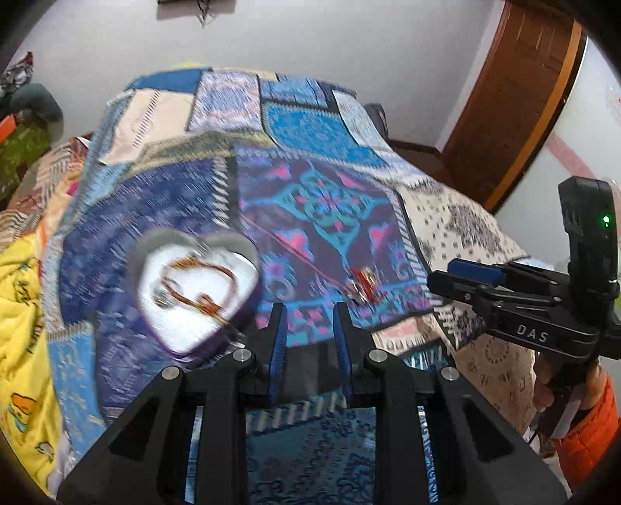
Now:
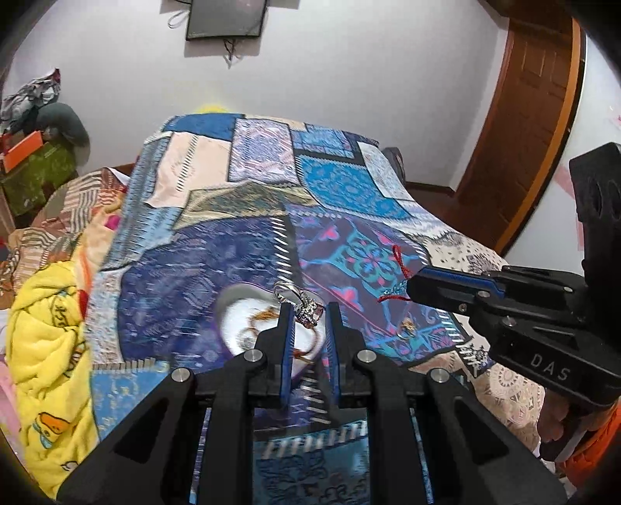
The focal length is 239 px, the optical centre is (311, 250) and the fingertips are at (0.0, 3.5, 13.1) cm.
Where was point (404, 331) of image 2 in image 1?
[366, 286]
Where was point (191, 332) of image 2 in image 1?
[114, 287]
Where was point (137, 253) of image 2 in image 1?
[82, 212]
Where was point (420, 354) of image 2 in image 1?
[387, 315]
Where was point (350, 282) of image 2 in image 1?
[299, 224]
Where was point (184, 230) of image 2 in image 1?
[125, 181]
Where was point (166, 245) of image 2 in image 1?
[106, 198]
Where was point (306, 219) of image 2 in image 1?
[254, 159]
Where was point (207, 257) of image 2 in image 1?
[141, 205]
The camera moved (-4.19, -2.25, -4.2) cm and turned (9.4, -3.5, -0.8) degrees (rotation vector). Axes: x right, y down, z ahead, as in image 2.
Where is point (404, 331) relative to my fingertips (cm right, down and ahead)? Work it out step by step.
In image 1: (366, 286)
Lens distortion: too large to triangulate
Depth: about 25.1 cm
Right of the camera: about 10.8 cm
Down from the camera: about 9.4 cm
From the fingertips = (right, down, depth) - fingertips = (10.8, 9.4, 25.1) - (0.0, 3.5, 13.1) = (10.8, 5.9, 12.0) cm
If I closed now, would that point be between the fingertips? no
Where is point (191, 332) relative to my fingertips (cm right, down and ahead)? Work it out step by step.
In image 1: (114, 287)
Lens distortion: too large to triangulate
Depth: about 18.7 cm
Right of the camera: about -10.8 cm
Down from the camera: about 7.4 cm
From the fingertips = (right, down, depth) - fingertips = (-10.8, 7.4, 18.7) - (0.0, 3.5, 13.1) = (-10.8, 3.9, 5.6) cm
If I closed now, would that point be between the fingertips? no
